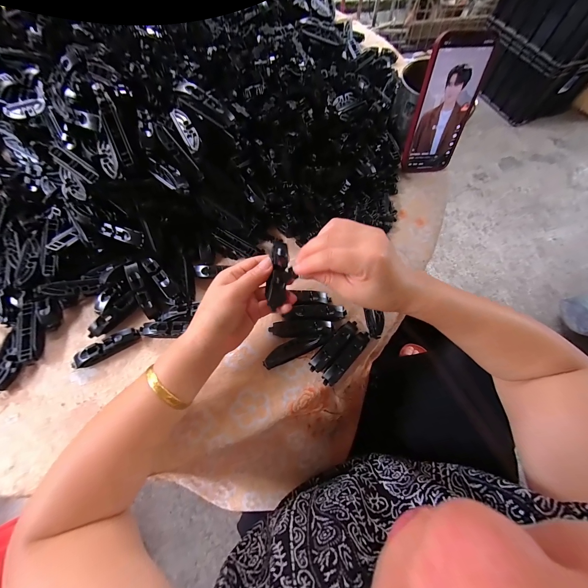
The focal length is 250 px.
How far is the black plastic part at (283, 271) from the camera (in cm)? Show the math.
Endpoints: (285, 243), (275, 312)
Physical size ≈ 7.5 cm
Size in pixels = √((285 − 275)² + (312 − 243)²) = 70 px
Depth = focal length × physical size ÷ size in pixels = 250 × 7.5 ÷ 70 = 26.8 cm
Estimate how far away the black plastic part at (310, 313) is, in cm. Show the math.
Endpoints: (282, 315), (345, 317)
Physical size ≈ 8.0 cm
Size in pixels = √((345 − 282)² + (317 − 315)²) = 63 px
Depth = focal length × physical size ÷ size in pixels = 250 × 8.0 ÷ 63 = 31.7 cm
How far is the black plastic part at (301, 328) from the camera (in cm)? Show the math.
Endpoints: (268, 330), (334, 327)
Physical size ≈ 8.3 cm
Size in pixels = √((334 − 268)² + (330 − 327)²) = 66 px
Depth = focal length × physical size ÷ size in pixels = 250 × 8.3 ÷ 66 = 31.4 cm
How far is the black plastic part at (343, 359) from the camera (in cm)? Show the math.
Endpoints: (367, 333), (324, 384)
Physical size ≈ 8.1 cm
Size in pixels = √((367 − 324)² + (384 − 333)²) = 67 px
Depth = focal length × physical size ÷ size in pixels = 250 × 8.1 ÷ 67 = 30.2 cm
